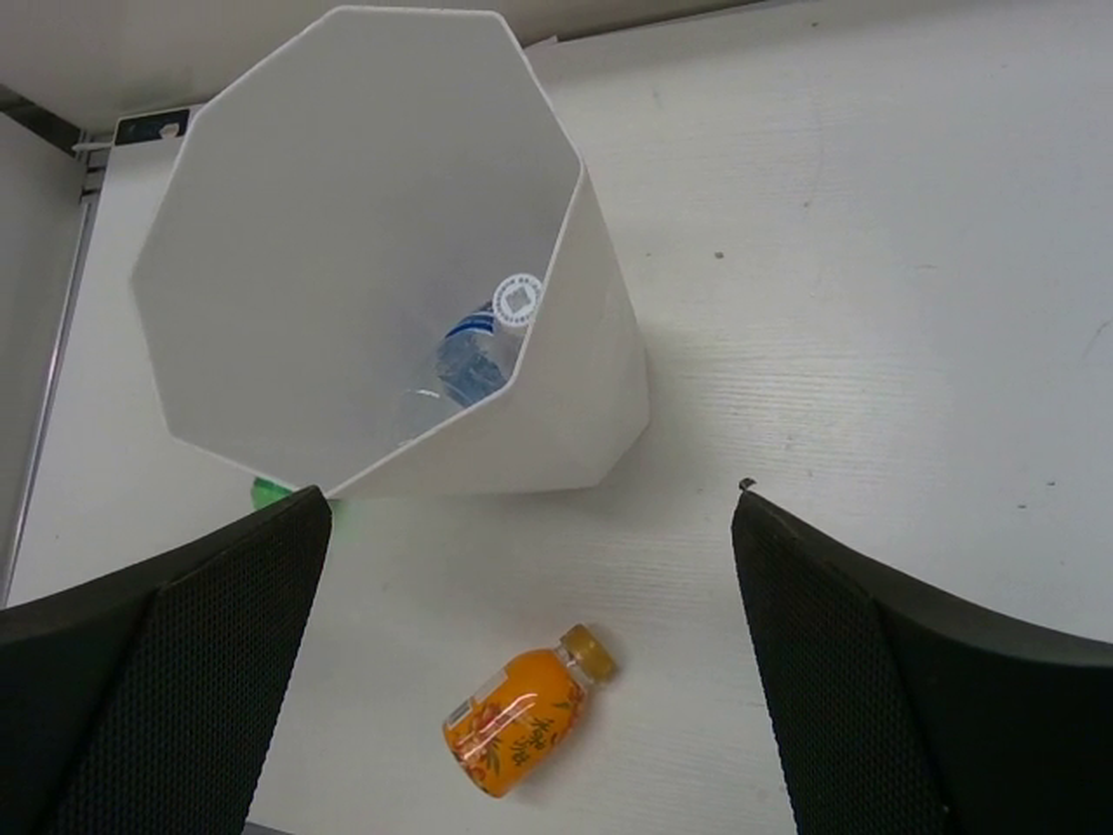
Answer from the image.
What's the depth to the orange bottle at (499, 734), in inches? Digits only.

17.2

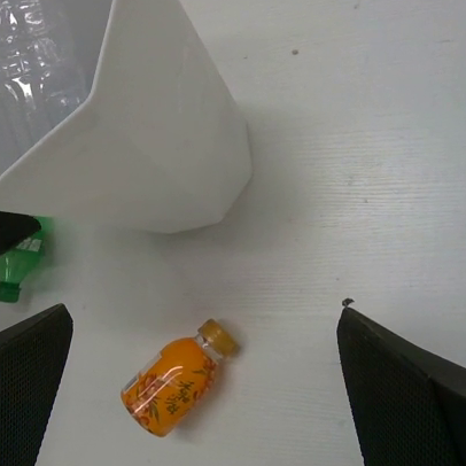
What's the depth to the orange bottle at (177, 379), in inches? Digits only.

16.5

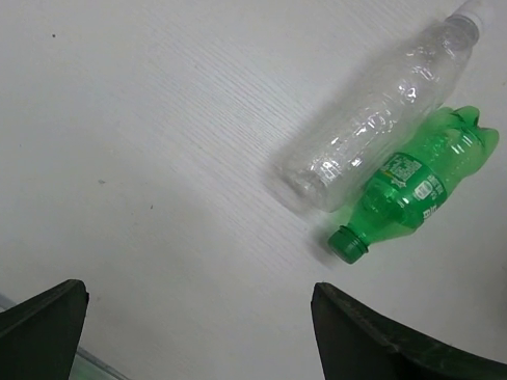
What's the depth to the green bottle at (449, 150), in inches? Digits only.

12.9

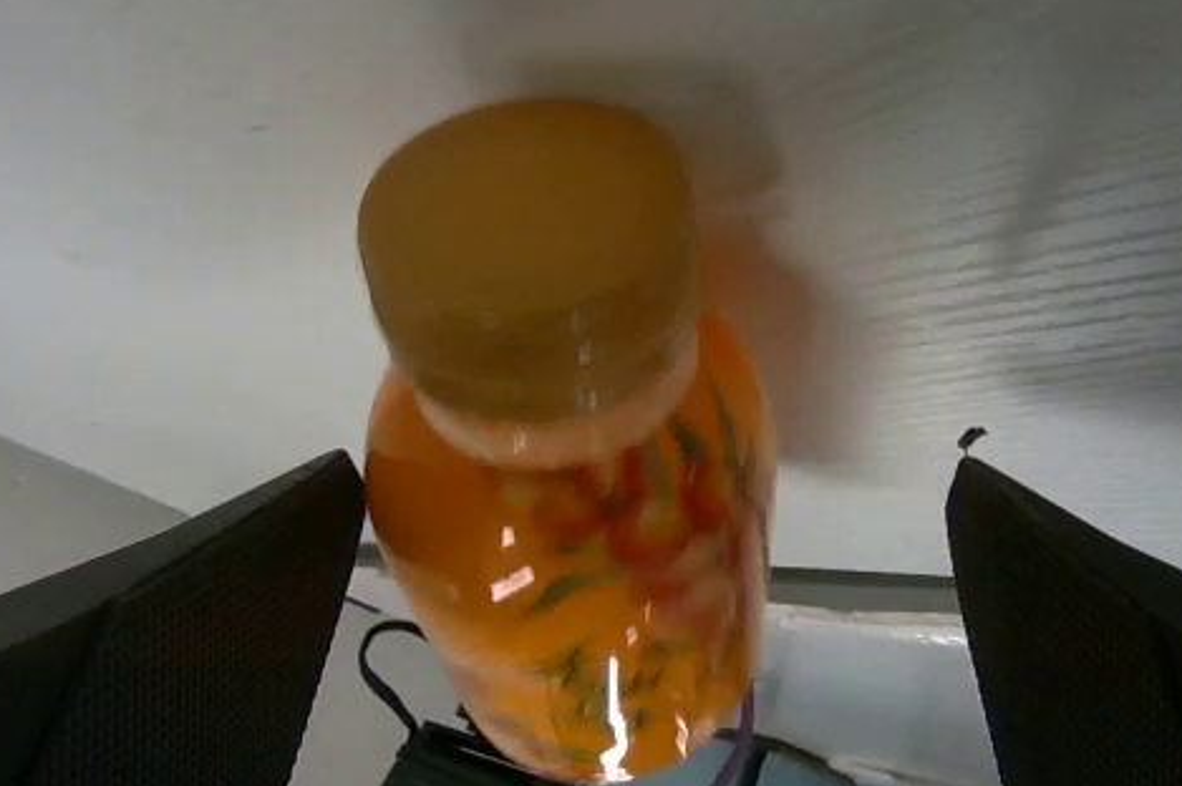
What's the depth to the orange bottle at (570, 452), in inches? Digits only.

4.7

